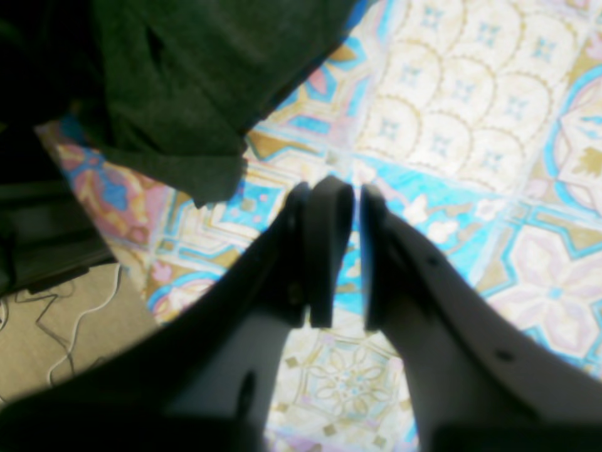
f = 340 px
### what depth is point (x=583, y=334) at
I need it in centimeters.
17.7

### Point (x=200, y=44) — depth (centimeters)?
14.5

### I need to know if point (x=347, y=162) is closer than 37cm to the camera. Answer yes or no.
Yes

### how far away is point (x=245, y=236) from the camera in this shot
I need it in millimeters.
203

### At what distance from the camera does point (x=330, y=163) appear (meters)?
0.185

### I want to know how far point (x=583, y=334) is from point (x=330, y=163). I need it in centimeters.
17.3

